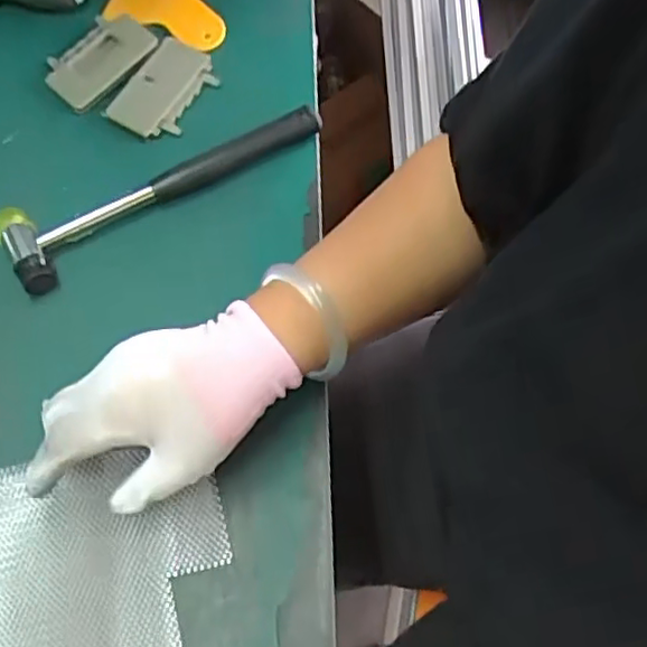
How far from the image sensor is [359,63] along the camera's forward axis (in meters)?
1.293

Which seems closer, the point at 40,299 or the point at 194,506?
the point at 194,506

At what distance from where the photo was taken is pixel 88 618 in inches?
16.06

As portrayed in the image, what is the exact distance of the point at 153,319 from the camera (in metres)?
0.574

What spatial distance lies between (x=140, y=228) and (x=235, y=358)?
17.9 centimetres

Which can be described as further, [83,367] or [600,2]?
[83,367]

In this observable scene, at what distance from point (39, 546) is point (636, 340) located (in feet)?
1.160

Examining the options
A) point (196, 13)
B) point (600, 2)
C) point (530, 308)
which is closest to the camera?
point (600, 2)

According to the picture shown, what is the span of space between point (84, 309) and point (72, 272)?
0.031 metres

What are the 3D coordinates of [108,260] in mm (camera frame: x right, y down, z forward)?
(-159, -43, 525)

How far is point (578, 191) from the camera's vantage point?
0.962 ft

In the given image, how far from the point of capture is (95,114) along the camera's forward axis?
0.562 metres

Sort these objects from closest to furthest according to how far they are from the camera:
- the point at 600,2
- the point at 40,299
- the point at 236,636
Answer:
the point at 600,2 < the point at 236,636 < the point at 40,299

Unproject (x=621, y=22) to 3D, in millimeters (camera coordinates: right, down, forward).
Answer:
(105, -104, 274)

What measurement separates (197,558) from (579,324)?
0.269 metres

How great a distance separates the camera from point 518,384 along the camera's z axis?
0.310 m

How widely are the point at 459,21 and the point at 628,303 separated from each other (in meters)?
0.758

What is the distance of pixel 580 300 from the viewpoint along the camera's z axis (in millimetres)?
281

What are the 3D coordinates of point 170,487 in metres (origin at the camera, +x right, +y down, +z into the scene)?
(-0.089, 0.097, 0.398)

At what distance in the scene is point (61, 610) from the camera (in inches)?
16.07

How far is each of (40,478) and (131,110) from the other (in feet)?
0.978

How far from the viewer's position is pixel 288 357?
15.85 inches
